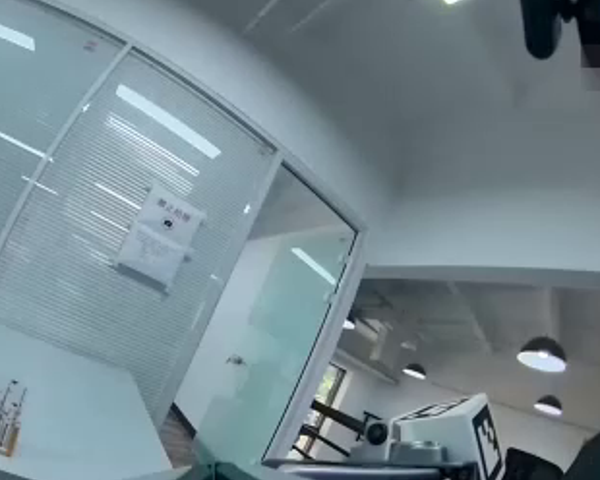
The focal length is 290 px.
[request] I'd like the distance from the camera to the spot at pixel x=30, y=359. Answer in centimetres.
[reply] 68.4
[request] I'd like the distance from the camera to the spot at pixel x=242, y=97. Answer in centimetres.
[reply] 198.5
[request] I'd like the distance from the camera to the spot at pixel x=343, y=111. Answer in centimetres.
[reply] 263.6
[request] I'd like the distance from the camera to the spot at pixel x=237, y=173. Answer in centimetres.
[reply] 183.8
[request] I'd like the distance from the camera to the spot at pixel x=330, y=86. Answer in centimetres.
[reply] 259.0
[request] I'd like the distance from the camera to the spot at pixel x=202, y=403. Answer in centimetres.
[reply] 240.4
